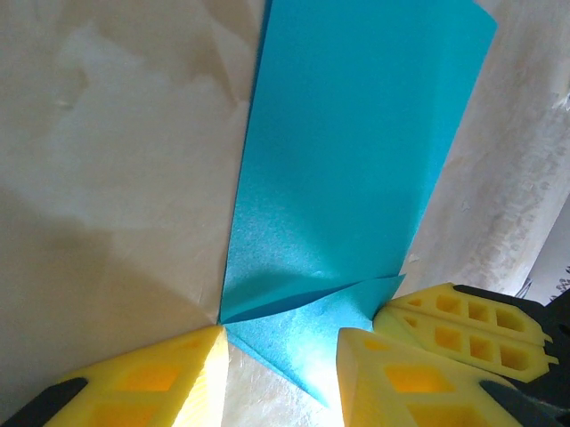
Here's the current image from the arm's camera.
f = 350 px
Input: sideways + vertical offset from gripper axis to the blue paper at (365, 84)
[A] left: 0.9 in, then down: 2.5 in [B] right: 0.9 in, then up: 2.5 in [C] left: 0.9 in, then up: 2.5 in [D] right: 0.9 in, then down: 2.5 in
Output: [B]
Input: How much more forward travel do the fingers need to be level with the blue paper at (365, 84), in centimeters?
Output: 3.0 cm.
